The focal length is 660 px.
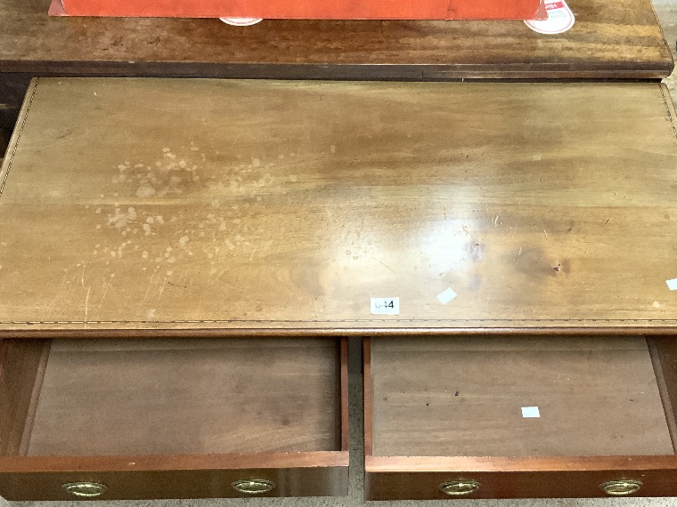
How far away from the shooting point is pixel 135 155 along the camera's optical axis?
1.21 m

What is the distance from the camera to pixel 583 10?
135 cm

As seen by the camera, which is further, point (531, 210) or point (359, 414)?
point (359, 414)

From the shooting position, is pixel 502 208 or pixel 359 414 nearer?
pixel 502 208

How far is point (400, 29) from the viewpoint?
1.33 m

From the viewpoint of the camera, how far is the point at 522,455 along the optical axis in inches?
43.3

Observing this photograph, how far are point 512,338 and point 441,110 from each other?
451 mm

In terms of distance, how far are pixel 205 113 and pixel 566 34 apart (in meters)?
0.73

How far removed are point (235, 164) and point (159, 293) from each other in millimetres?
275

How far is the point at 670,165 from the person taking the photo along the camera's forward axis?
119 cm

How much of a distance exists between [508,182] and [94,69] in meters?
0.81

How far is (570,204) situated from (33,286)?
899 millimetres

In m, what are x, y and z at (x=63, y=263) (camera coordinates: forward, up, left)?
(1.09, -0.02, 0.44)

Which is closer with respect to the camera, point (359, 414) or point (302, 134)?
point (302, 134)

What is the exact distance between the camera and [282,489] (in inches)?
44.0

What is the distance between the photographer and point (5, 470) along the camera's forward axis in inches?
39.8

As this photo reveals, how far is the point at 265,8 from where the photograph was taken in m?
1.33

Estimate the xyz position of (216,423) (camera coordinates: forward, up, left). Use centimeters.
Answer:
(114, -29, 20)

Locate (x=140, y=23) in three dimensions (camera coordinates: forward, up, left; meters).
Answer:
(1.34, 0.46, 0.40)

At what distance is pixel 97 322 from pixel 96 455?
0.66ft

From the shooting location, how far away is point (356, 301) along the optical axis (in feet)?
3.45
